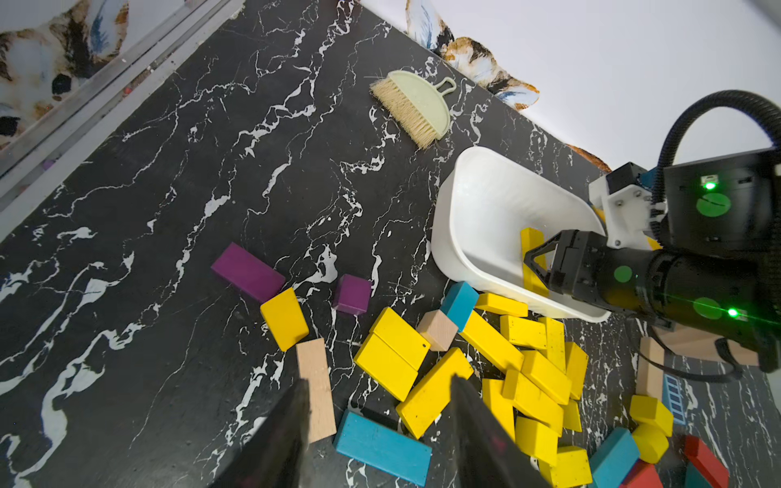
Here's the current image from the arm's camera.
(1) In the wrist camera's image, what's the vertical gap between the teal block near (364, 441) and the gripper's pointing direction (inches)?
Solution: Down 7 inches
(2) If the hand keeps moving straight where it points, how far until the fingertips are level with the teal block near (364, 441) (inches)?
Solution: 3 inches
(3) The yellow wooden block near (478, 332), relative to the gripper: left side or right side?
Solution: Right
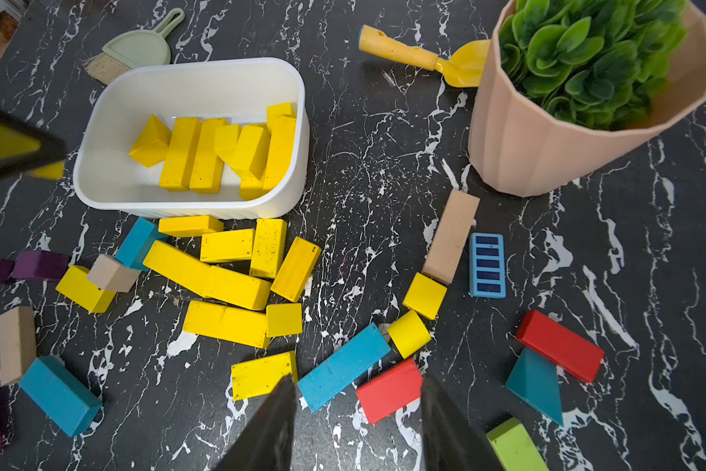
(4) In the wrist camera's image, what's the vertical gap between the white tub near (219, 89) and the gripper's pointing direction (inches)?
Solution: Up 4 inches
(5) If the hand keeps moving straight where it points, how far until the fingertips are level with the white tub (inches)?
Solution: 12 inches
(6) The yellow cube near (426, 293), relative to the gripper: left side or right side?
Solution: Right
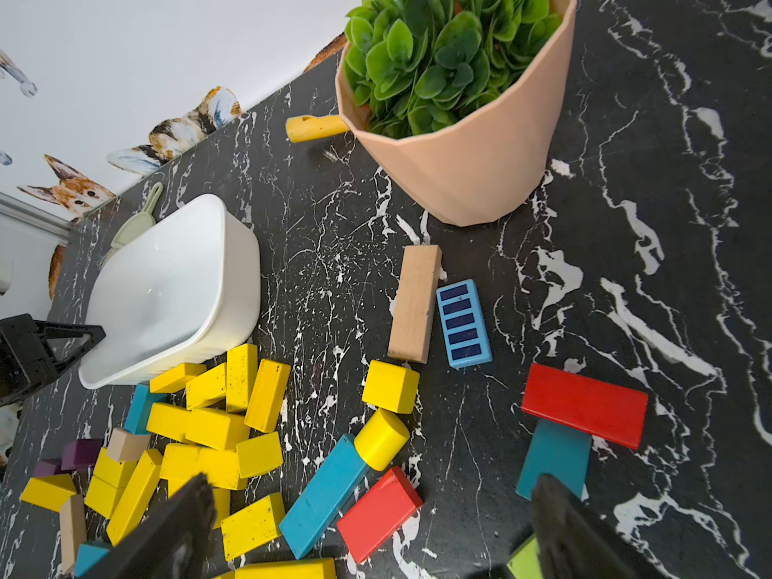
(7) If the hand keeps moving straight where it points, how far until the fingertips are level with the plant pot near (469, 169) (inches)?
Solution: 6 inches
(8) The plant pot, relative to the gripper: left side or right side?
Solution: Right
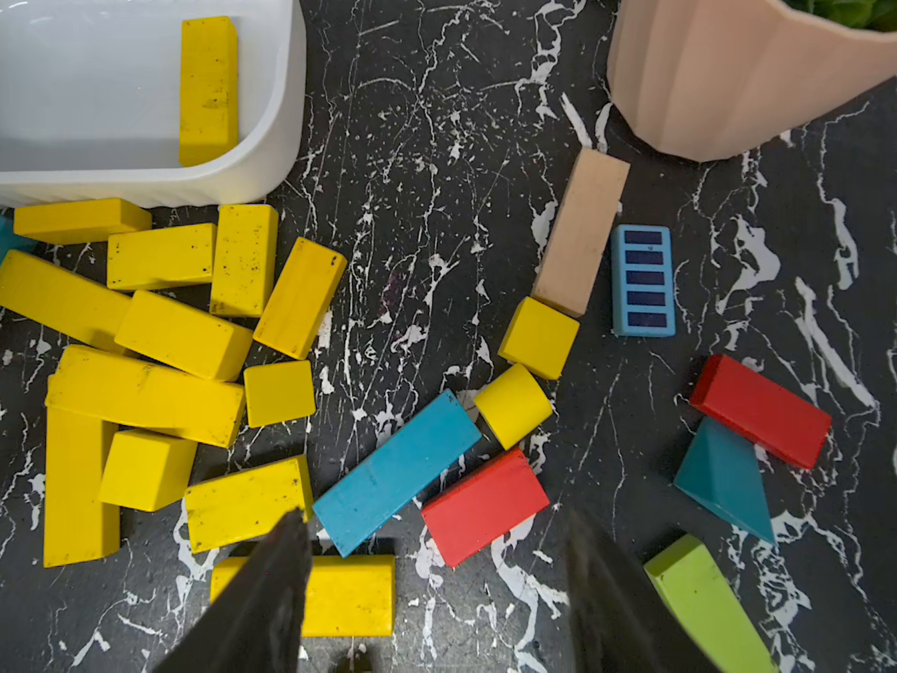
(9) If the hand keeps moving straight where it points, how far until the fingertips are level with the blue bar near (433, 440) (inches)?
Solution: 4 inches
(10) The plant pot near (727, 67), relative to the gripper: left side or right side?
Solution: Right
